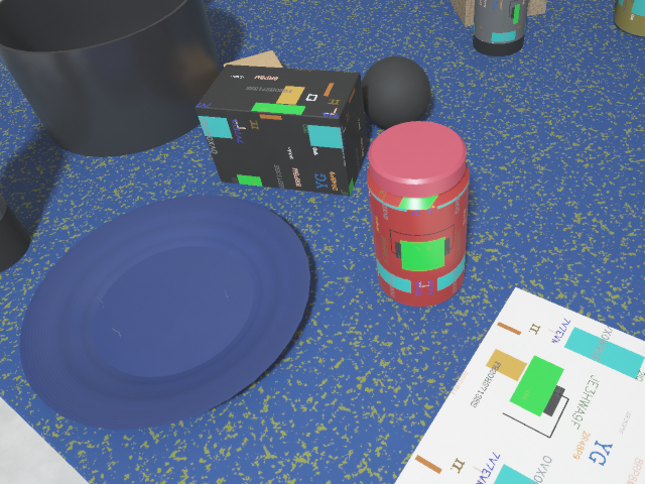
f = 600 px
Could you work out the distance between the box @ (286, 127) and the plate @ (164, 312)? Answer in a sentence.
I get 172 millimetres.
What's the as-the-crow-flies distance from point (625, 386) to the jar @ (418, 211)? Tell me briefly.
Just about 173 millimetres.
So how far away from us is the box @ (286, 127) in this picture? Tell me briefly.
485 millimetres.
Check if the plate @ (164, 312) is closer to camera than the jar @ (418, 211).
nope
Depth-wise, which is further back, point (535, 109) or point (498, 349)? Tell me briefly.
Point (535, 109), by depth.
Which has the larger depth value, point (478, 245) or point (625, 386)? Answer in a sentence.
Point (478, 245) is farther.
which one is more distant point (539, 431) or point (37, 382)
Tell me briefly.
Probably point (37, 382).
